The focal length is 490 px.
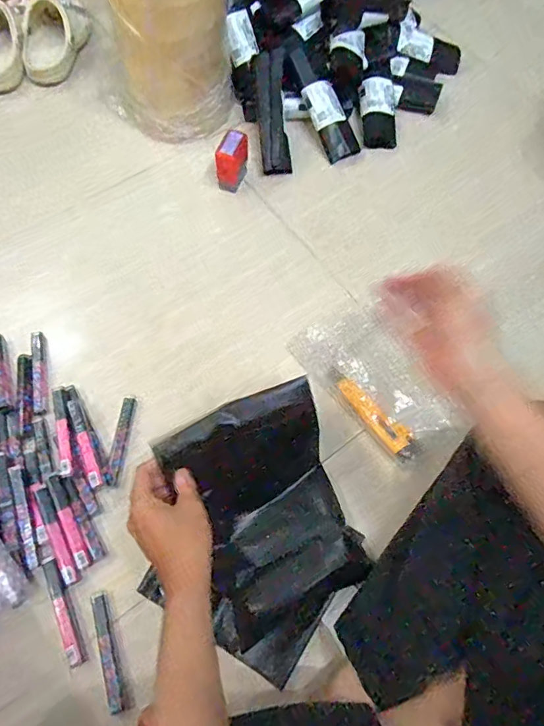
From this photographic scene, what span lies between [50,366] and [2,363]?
0.217ft

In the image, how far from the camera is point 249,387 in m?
0.709

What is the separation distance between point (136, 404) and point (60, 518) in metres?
0.173

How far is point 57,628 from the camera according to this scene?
1.897ft

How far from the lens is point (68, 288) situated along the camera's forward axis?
2.614ft

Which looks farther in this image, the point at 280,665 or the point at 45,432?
the point at 45,432

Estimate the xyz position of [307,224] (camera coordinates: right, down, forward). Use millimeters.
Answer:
(62, -243, 858)

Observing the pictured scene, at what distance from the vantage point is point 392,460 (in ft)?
2.200

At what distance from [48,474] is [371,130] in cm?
80.1

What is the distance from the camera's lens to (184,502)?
513 mm

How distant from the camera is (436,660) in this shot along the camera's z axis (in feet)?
1.655

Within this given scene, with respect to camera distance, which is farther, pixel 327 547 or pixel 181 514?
pixel 327 547

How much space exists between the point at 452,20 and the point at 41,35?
920 millimetres

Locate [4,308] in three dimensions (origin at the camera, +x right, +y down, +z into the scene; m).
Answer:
(-0.421, -0.086, 0.773)

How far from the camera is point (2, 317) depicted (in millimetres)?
761

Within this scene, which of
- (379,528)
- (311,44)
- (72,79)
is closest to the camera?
(379,528)

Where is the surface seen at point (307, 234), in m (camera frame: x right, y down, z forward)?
(0.061, -0.223, 0.854)

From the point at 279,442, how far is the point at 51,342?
0.380 meters

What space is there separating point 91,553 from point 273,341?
0.374 meters

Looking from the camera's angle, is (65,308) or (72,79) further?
(72,79)

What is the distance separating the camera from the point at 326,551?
1.999 ft

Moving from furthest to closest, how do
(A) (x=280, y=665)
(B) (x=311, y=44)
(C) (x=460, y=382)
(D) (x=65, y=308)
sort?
(B) (x=311, y=44) > (D) (x=65, y=308) > (A) (x=280, y=665) > (C) (x=460, y=382)

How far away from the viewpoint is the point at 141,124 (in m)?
0.938
